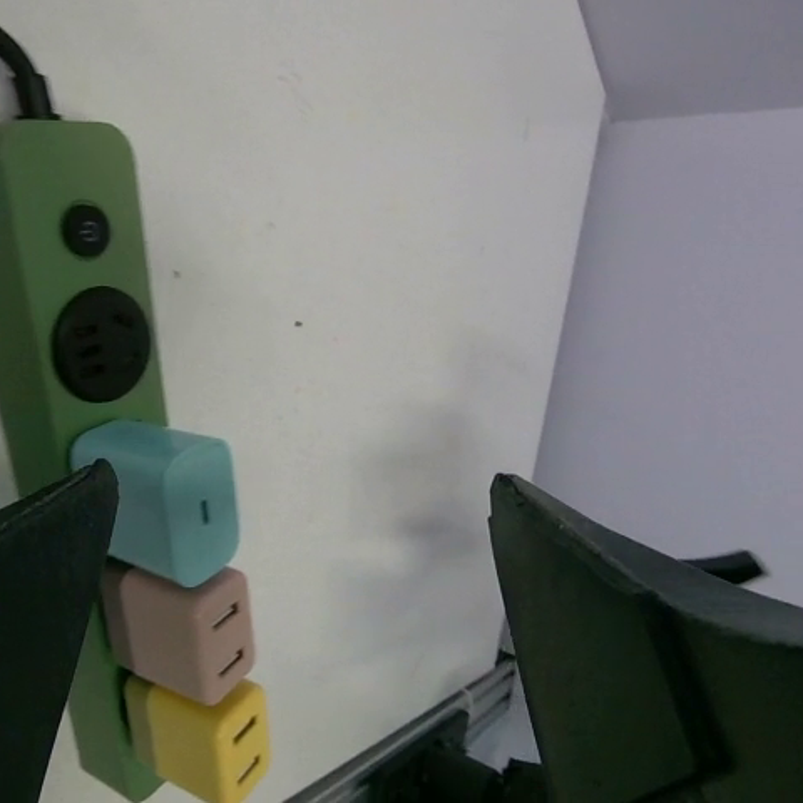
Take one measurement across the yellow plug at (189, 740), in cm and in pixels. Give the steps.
Actual span ~ 4.8 cm
Edges: (133, 739), (270, 743)
Span in the image = sqrt((270 - 133)**2 + (743 - 739)**2) = 137 px
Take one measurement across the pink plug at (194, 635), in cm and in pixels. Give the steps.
Actual span ~ 4.9 cm
Edges: (107, 631), (252, 638)
Span in the image = sqrt((252 - 107)**2 + (638 - 631)**2) = 145 px
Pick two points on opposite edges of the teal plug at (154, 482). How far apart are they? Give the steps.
Actual span ~ 4.4 cm
Edges: (154, 425), (154, 574)
Span in the image = 574 - 425 = 149 px
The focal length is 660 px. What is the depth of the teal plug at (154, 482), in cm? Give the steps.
Distance from the camera = focal length * actual span / span in the image = 660 * 4.4 / 149 = 19.5 cm
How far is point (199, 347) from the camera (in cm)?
28.2
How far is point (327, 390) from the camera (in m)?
0.369
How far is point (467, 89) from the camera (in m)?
0.456
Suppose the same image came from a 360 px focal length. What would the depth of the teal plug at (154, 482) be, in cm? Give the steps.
Distance from the camera = focal length * actual span / span in the image = 360 * 4.4 / 149 = 10.6 cm
